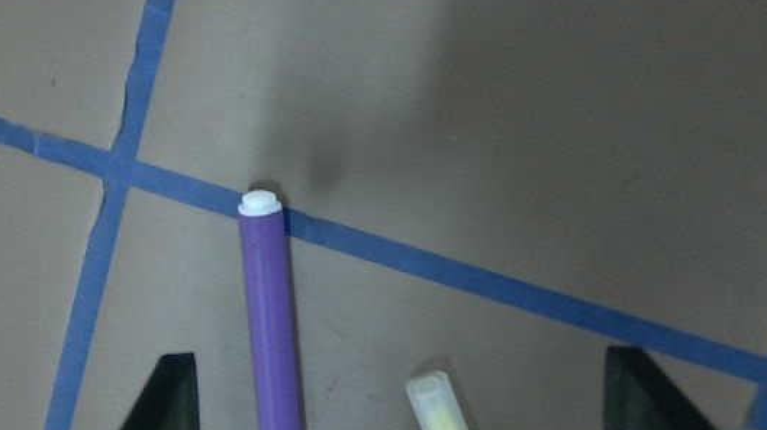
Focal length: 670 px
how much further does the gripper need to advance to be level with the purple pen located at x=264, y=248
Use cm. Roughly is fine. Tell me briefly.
7 centimetres more.
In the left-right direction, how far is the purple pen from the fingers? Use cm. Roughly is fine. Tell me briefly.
4 centimetres to the left, roughly.
